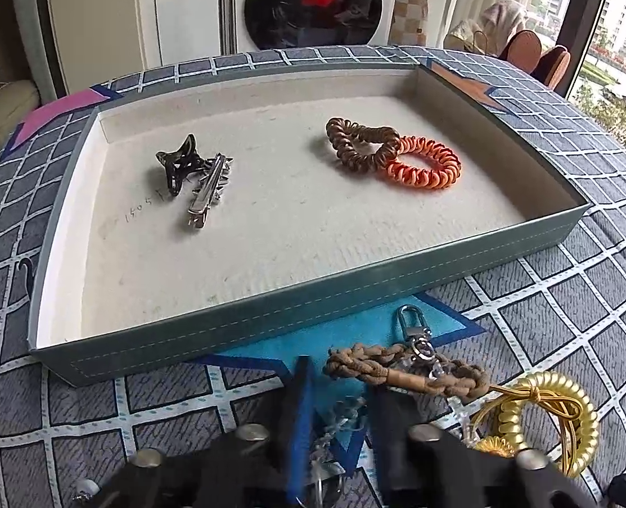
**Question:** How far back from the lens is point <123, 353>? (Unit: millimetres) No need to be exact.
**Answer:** 112

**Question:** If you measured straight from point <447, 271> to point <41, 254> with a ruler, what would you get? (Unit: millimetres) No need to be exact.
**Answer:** 190

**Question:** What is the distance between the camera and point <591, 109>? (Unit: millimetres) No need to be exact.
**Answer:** 2937

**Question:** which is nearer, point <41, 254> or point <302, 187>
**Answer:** point <41, 254>

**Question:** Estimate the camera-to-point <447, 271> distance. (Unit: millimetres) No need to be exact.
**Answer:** 151

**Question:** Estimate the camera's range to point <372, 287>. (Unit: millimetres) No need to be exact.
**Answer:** 136

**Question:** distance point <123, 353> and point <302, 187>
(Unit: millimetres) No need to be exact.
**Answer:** 134

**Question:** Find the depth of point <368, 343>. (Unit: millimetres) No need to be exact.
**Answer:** 143

